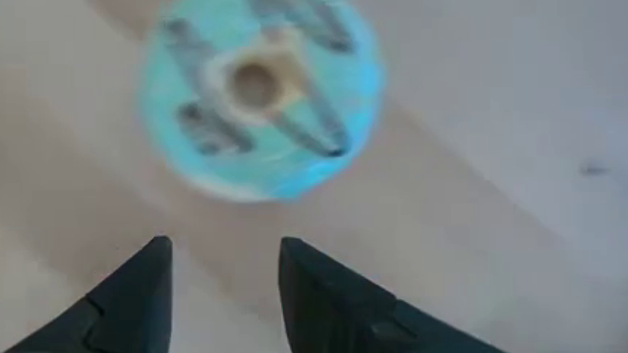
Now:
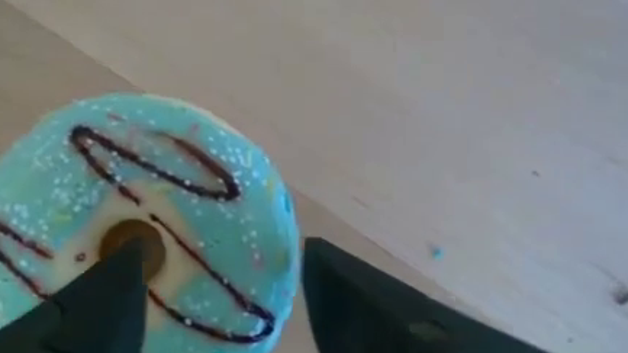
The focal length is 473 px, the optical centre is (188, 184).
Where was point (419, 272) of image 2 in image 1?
[433, 129]
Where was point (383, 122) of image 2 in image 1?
[419, 13]
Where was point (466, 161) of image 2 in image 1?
[480, 50]
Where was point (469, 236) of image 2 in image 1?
[475, 106]
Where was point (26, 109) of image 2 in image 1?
out of view
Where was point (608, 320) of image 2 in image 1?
[579, 185]
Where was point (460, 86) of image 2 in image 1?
out of view
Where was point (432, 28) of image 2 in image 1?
out of view
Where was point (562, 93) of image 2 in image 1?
[562, 6]
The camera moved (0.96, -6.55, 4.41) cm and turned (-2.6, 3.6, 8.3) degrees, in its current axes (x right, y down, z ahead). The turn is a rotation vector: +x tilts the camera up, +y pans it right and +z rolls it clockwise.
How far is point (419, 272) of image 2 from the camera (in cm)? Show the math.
Same point in image 1: (433, 129)
Lens distortion: small
With the camera's turn undone = (433, 129) rotated by (2.6, -3.6, -8.3) degrees = (387, 77)
Shift in y = 77 - 272 = -195 px
Pixels from centre = 77 - 184 = -107 px
Depth = (focal length * move down - pixels from centre * move ahead) / shift = (473 * (-6.55) - (-107) * 4.41) / (-195) = (-3098.15 - (-471.87)) / (-195) = -2626.28 / (-195) = 13.5 cm
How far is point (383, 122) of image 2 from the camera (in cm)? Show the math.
Same point in image 1: (419, 13)
Lens distortion: small
With the camera's turn undone = (419, 13) rotated by (2.6, -3.6, -8.3) degrees = (359, -36)
Shift in y = -36 - 122 = -158 px
Pixels from centre = -36 - 184 = -220 px
Depth = (focal length * move down - pixels from centre * move ahead) / shift = (473 * (-6.55) - (-220) * 4.41) / (-158) = (-3098.15 - (-970.2)) / (-158) = -2127.95 / (-158) = 13.5 cm
